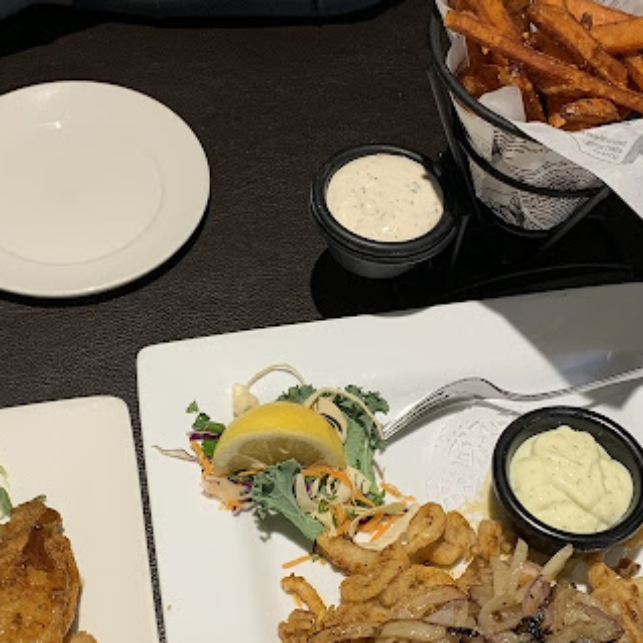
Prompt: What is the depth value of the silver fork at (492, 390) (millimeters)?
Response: 830 mm.

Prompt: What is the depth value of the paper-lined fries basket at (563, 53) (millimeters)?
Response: 809 mm.

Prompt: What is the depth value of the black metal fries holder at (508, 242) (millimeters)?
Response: 895 mm.

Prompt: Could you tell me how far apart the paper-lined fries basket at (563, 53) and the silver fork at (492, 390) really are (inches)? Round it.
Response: 6 in.

